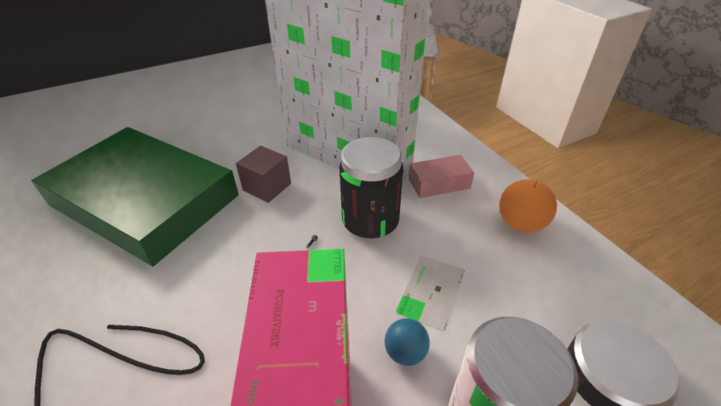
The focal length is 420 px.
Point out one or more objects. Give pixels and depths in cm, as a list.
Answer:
- card (430, 292): 46.0 cm
- ball (407, 341): 37.5 cm
- jar (371, 186): 45.7 cm

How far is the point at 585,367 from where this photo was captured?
1.191ft

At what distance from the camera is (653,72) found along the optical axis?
2334mm

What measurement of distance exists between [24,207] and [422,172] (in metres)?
0.542

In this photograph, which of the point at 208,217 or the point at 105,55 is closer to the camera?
the point at 208,217

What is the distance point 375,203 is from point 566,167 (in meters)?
1.886

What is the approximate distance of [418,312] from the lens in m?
0.441

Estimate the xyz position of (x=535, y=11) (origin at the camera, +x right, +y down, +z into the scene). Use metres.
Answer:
(0.848, -0.926, 2.023)

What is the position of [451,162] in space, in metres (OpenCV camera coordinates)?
(0.128, -0.057, 0.585)

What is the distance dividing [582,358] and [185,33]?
2.959 ft

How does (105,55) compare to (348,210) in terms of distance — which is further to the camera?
(105,55)

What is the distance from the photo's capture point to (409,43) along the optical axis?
1.492 ft

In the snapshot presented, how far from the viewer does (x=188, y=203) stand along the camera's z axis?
504 mm

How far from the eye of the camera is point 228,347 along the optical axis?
41.5 cm

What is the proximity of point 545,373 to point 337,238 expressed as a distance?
0.293 metres

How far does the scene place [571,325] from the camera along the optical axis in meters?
0.430

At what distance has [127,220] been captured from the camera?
48.3 centimetres

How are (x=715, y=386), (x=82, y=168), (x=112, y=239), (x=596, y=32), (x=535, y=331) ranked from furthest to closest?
(x=596, y=32)
(x=82, y=168)
(x=112, y=239)
(x=715, y=386)
(x=535, y=331)
